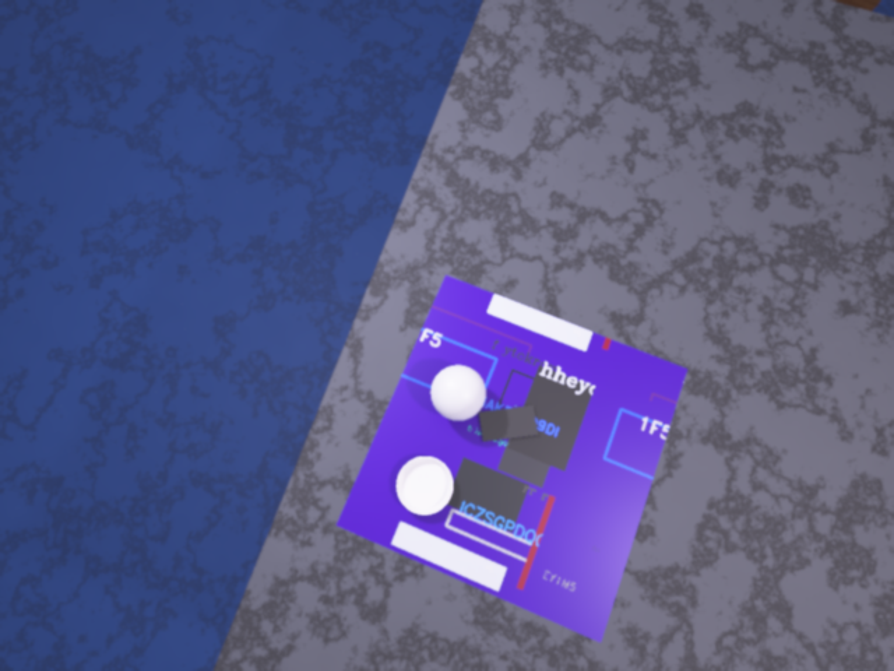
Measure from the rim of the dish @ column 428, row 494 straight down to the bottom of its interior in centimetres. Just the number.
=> 0.9
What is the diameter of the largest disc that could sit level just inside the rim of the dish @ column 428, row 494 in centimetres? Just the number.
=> 5.6
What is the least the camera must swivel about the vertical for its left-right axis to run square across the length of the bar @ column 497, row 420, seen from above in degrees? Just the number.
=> 83
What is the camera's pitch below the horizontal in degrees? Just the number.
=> 76
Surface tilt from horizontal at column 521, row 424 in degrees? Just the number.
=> 0
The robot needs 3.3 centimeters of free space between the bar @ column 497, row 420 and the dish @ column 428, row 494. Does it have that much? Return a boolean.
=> true
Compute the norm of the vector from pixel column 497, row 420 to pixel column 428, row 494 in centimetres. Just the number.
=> 10.9
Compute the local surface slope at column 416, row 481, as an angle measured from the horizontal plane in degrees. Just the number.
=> 0
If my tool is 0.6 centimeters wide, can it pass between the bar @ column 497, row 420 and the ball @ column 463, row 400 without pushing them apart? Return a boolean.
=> true
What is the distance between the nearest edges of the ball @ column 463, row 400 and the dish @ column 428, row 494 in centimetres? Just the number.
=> 4.5
